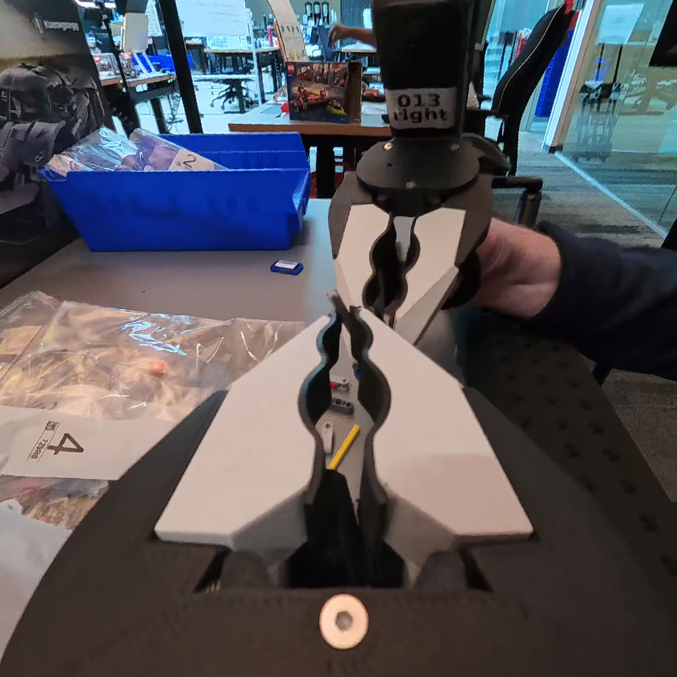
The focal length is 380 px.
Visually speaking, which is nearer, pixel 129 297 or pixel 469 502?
pixel 469 502

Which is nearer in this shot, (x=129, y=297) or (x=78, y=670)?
(x=78, y=670)

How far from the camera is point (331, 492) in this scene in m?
0.225

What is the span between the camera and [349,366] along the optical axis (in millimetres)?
331

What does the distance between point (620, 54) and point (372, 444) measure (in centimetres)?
496.7

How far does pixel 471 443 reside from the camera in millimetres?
78

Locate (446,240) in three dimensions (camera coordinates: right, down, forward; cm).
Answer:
(5.6, -5.0, 20.0)

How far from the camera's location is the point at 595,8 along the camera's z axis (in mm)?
3225

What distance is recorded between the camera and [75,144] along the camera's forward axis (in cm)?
52.1

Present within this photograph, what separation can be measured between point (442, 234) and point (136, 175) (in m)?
0.400

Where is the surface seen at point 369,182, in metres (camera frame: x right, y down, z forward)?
(0.019, -0.091, 0.230)

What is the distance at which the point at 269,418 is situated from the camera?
0.280 feet

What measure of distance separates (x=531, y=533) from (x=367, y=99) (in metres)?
2.312

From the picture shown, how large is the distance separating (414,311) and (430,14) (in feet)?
0.425

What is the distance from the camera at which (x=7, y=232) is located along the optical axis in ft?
1.517

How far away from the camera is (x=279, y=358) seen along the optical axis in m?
0.106

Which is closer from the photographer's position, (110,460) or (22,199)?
(110,460)

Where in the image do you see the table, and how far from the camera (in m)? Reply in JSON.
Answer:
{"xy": [196, 280], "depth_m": 0.460}
